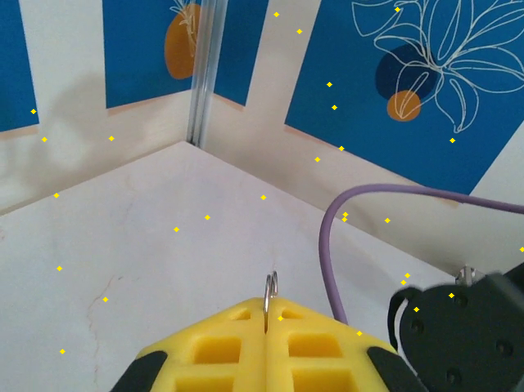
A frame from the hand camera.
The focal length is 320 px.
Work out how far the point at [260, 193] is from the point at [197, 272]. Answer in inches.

Close to 10.9 inches.

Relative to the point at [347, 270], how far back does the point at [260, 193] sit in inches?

By about 5.6 inches.

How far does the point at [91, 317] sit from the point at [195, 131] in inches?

My estimate is 22.5 inches.

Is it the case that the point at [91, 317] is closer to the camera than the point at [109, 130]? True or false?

True

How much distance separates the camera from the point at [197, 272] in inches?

Looks like 19.9 inches.

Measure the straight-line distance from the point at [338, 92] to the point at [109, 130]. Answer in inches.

Just about 18.7 inches.

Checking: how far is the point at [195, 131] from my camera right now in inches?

34.3 inches.

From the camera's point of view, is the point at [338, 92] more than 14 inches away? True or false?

True

